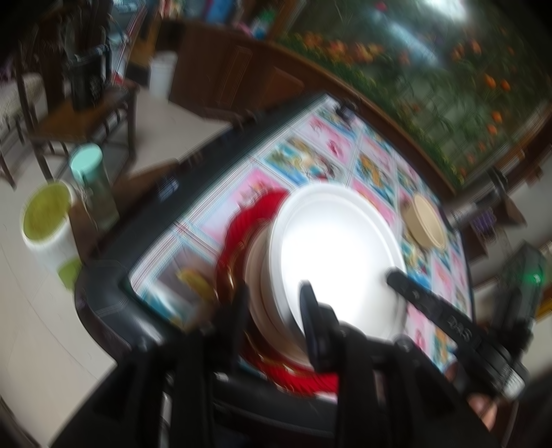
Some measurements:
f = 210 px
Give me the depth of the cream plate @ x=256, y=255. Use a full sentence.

Along the camera's viewing axis, the cream plate @ x=256, y=255 is 14.2 centimeters out.

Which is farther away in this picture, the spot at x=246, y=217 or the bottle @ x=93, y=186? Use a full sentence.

Depth comparison of the spot at x=246, y=217 and the bottle @ x=93, y=186: the farther is the bottle @ x=93, y=186.

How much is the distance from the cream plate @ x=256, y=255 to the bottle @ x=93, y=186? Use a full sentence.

The cream plate @ x=256, y=255 and the bottle @ x=93, y=186 are 32.7 centimeters apart.

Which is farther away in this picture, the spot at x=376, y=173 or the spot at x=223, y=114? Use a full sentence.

Of the pair the spot at x=376, y=173 and the spot at x=223, y=114, the one farther out is the spot at x=223, y=114.

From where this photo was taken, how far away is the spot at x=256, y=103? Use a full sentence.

The spot at x=256, y=103 sits 132.4 centimeters from the camera.

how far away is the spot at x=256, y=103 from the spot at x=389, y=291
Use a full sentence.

The Euclidean distance from the spot at x=389, y=291 to the spot at x=256, y=103 measures 153.2 centimeters.

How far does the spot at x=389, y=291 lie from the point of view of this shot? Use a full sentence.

From the look of it, the spot at x=389, y=291 is 17.8 centimeters from the camera.

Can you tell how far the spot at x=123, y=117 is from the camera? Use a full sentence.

The distance between the camera and the spot at x=123, y=117 comes out to 66.6 centimeters.

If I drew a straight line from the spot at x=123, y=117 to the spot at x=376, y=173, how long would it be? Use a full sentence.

Measured point to point, the spot at x=123, y=117 and the spot at x=376, y=173 are 101.1 centimeters apart.

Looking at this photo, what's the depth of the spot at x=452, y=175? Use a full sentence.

Relative to the camera, the spot at x=452, y=175 sits at a depth of 110.6 centimeters.

